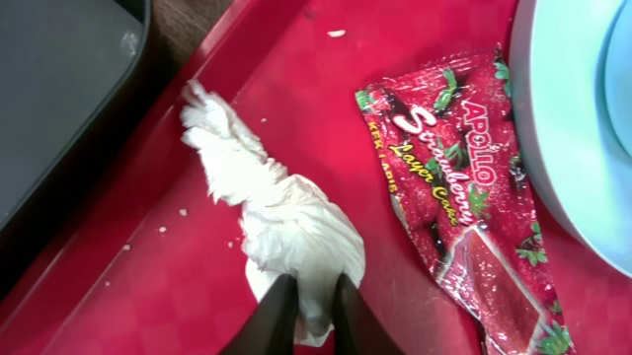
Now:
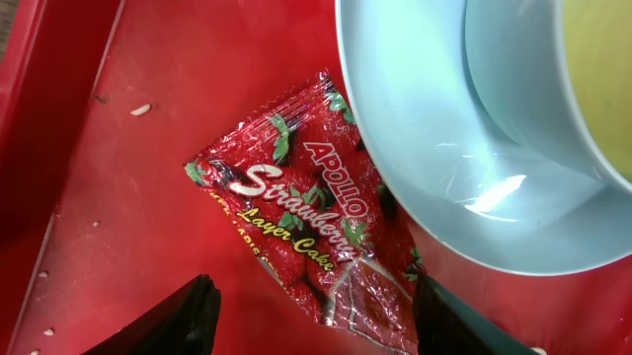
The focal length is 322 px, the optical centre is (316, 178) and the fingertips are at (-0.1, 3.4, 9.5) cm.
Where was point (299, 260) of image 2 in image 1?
[433, 205]
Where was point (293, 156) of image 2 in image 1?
[450, 110]
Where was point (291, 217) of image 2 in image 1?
[435, 164]
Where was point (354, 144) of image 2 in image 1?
[503, 114]
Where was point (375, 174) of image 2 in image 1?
[514, 146]
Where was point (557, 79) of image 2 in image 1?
out of view
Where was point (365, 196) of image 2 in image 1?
[497, 166]
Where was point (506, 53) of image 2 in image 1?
out of view
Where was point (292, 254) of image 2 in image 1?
[429, 198]
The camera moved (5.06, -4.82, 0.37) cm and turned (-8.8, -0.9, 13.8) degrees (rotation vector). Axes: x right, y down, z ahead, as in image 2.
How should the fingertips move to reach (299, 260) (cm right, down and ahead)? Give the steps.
In image 1: (433, 205)
Lens distortion: small
Corrected for the turn = (433, 205) rotated by (8.8, 0.9, -13.8) degrees = (437, 126)
Disparity in x = 437 - 299 = 138 px
Pixels from centre = 437 - 316 = 121 px
Depth = (focal length × move right - pixels from centre × move ahead) / disparity = (322 × 5.06 - 121 × 0.37) / 138 = (1629.32 - 44.77) / 138 = 1584.55 / 138 = 11.5 cm
Right of the camera = (x - centre x) × depth / focal length = (299 - 316) × 11.5 / 322 = -0.6 cm
Down from the camera = (y - centre y) × depth / focal length = (260 - 178) × 11.5 / 322 = 2.9 cm
From the fingertips = (right, down, depth) - fingertips = (-0.6, 2.9, 11.5) - (-0.1, 3.4, 9.5) = (-0.5, -0.5, 2.0) cm
Would the fingertips close on that exact spot? no
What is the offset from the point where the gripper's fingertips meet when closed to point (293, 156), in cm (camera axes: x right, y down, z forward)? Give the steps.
In image 1: (450, 110)
Lens distortion: small
Corrected for the turn = (450, 110) rotated by (8.8, 0.9, -13.8) degrees = (436, 23)
Disparity in x = 436 - 293 = 143 px
Pixels from centre = 436 - 316 = 120 px
Depth = (focal length × move right - pixels from centre × move ahead) / disparity = (322 × 5.06 - 120 × 0.37) / 143 = (1629.32 - 44.4) / 143 = 1584.92 / 143 = 11.1 cm
Right of the camera = (x - centre x) × depth / focal length = (293 - 316) × 11.1 / 322 = -0.8 cm
Down from the camera = (y - centre y) × depth / focal length = (156 - 178) × 11.1 / 322 = -0.8 cm
From the fingertips = (right, down, depth) - fingertips = (-0.8, -0.8, 11.1) - (-0.1, 3.4, 9.5) = (-0.7, -4.2, 1.6) cm
Would the fingertips close on that exact spot? no
